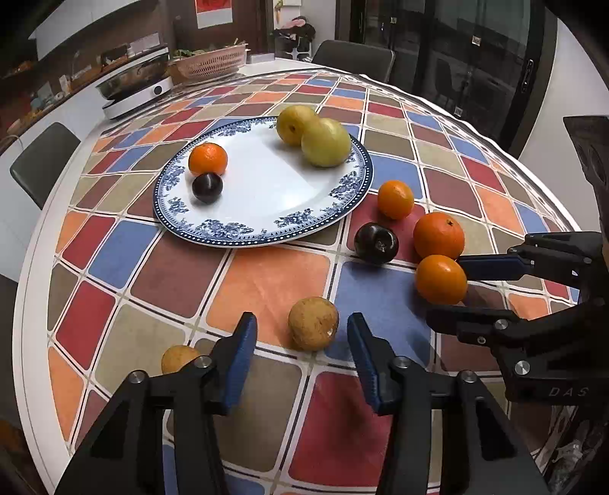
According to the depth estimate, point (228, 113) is 0.328 m from the camera.
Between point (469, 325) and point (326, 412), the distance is 0.087 m.
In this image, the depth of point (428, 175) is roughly 0.224 m.
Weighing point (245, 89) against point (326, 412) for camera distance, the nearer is point (326, 412).
